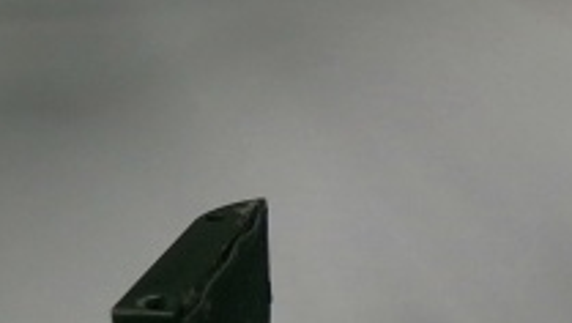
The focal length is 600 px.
(1) closer one? the spot at pixel (258, 9) / the spot at pixel (239, 179)
Solution: spot at pixel (239, 179)
(2) How far is the spot at pixel (494, 266) from where the picture was taken (millimeters)? Number only.
Solution: 190
(3) What's the distance from my viewpoint to the spot at pixel (34, 225) (millimeters)? Number only.
Solution: 257
(4) The spot at pixel (515, 160) nearer to the lens than the spot at pixel (154, 288)? (Y/N)
Solution: N
(5) Find the depth of the spot at pixel (143, 80). [millimeters] Number only.
Solution: 305
(6) Kindly provide the distance between the spot at pixel (34, 225) and the spot at pixel (154, 288). [millimeters] Number only.
Solution: 198
